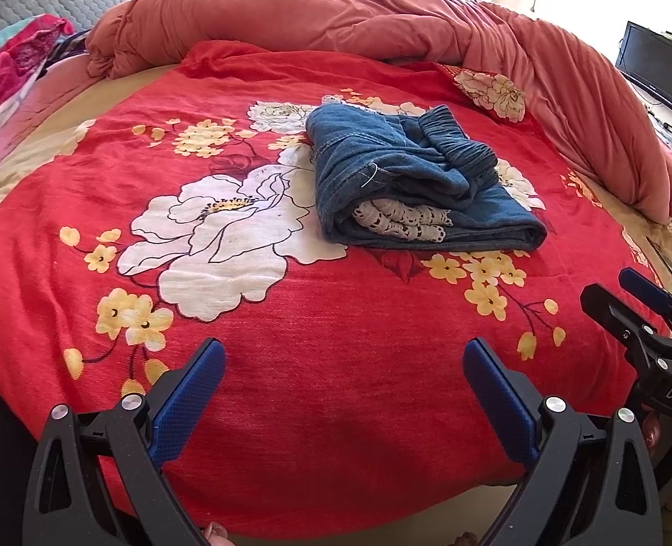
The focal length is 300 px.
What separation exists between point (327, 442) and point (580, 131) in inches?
29.39

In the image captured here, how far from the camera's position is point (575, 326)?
153mm

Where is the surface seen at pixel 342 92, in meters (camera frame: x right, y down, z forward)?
(0.010, -0.305, 0.431)

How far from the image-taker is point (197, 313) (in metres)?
0.126

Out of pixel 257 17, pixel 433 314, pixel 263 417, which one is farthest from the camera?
pixel 257 17

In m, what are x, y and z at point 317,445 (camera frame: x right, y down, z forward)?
(-0.008, 0.074, 0.110)

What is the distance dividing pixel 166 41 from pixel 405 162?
0.714 m

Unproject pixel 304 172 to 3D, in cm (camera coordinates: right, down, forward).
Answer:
(-2.5, -8.0, 22.5)

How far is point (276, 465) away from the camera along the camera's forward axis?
0.106 metres

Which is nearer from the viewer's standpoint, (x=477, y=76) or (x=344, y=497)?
(x=344, y=497)

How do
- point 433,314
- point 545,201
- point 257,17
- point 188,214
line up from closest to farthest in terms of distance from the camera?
point 433,314 → point 188,214 → point 545,201 → point 257,17

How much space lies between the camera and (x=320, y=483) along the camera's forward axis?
0.109 m

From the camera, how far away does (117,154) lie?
0.214m

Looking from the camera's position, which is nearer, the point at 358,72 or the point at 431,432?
the point at 431,432

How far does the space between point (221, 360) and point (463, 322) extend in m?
0.120

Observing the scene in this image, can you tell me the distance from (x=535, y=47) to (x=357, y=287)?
0.771 m

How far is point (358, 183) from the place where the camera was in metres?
0.148

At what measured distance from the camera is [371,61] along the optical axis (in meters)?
0.483

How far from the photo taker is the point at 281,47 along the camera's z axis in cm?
46.8

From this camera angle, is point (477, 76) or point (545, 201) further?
point (477, 76)

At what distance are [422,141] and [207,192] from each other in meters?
0.177

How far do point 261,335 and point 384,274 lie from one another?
0.073 m

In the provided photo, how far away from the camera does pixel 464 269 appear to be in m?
0.173
